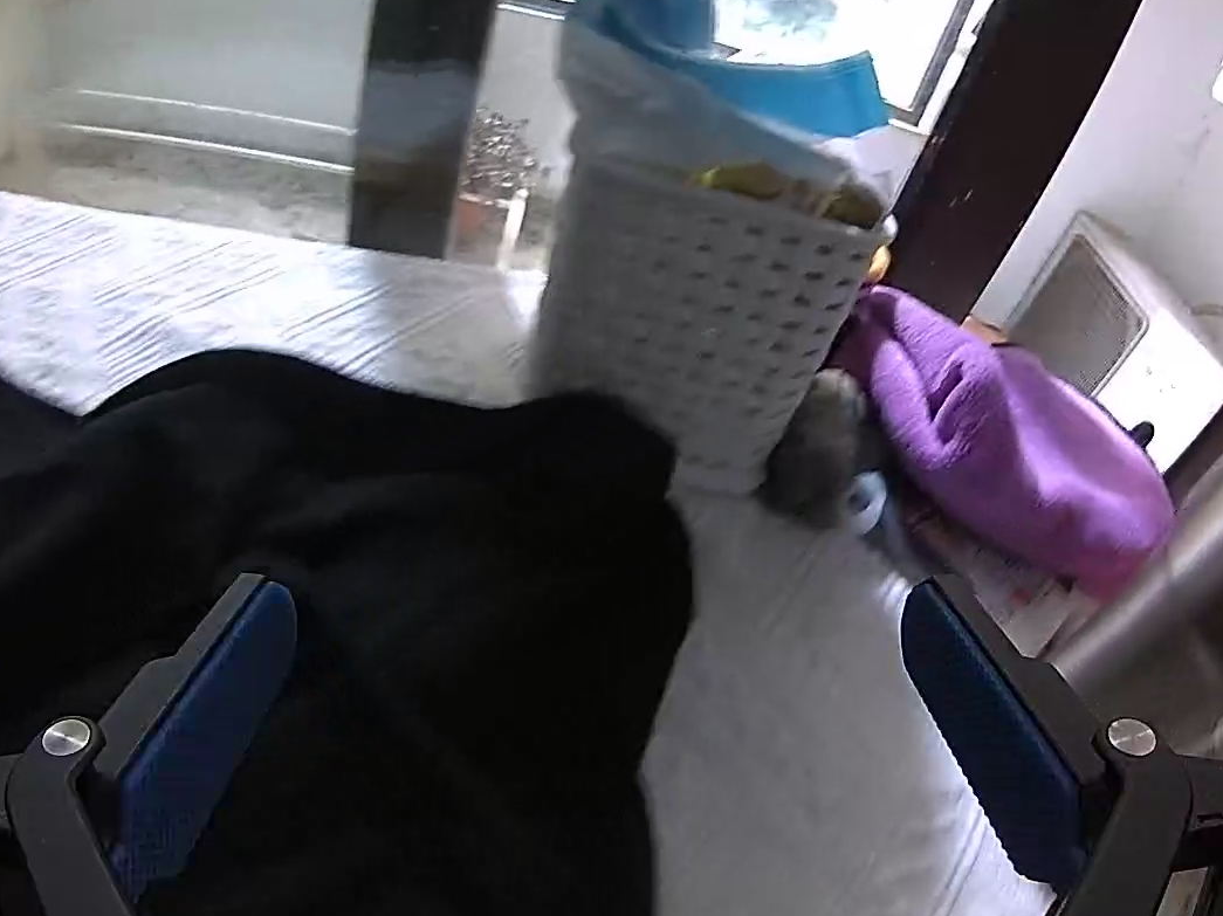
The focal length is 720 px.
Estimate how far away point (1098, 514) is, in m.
0.23
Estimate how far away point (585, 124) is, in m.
0.19
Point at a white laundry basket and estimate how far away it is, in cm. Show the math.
Position in the image: (701, 305)
Opposite edges: (543, 297), (819, 363)
Span in the image = √((819 - 543)² + (363 - 297)²) = 284 px
Physical span ≈ 8.9 cm
Distance = focal length × physical span / span in the image = 720 × 8.9 / 284 = 22.6 cm
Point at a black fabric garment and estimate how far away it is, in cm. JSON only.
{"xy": [416, 892], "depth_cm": 12.2}
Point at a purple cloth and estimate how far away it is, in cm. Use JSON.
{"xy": [1014, 453], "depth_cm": 21.9}
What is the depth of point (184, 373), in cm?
21.9
